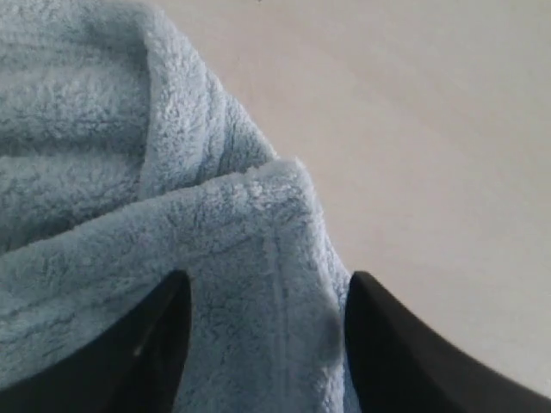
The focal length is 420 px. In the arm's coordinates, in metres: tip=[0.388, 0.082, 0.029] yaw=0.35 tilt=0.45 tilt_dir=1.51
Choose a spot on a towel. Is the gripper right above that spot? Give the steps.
Towel: pixel (257, 257)
Spot straight below the gripper: (264, 292)
Offset right in the picture ≈ -0.002 m
Offset up in the picture ≈ 0.010 m
Picture right, in the arm's axes = (cos(yaw), sin(yaw)) = (cos(0.35), sin(0.35)) = (0.939, 0.343)
Picture up, in the arm's axes = (-sin(yaw), cos(yaw)) = (-0.343, 0.939)
Move = offset right × picture right + offset up × picture up = -0.002 × (0.939, 0.343) + 0.010 × (-0.343, 0.939) = (-0.005, 0.009) m
Goal = tip + move = (0.388, 0.082) + (-0.005, 0.009) = (0.383, 0.091) m
Distance to move = √((-0.005)² + 0.009²) = 0.010 m
Lined up (within 0.02 m)? 0.010 < 0.02, so yes
